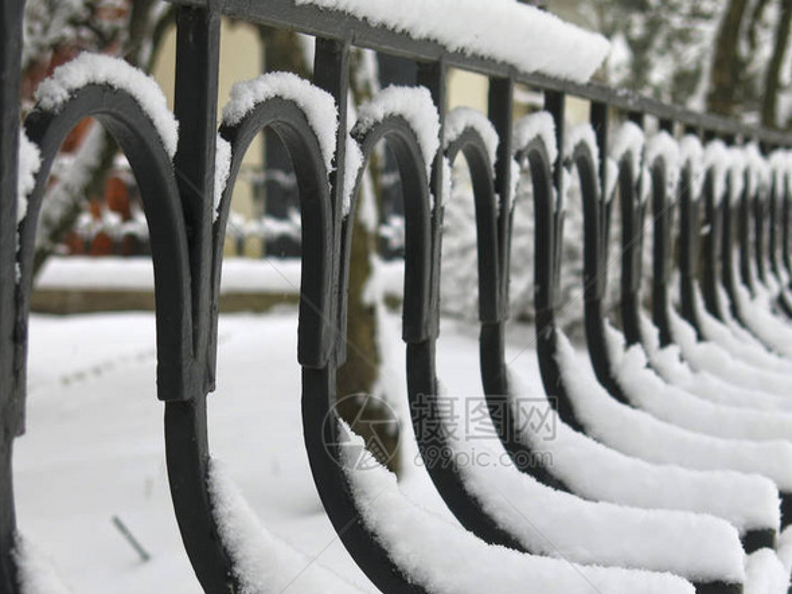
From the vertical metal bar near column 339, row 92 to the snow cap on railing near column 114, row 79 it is 0.33m.
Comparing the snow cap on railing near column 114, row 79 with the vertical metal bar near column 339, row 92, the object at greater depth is the vertical metal bar.
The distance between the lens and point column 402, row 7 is 1.77m.
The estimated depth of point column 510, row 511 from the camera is 1.98m.
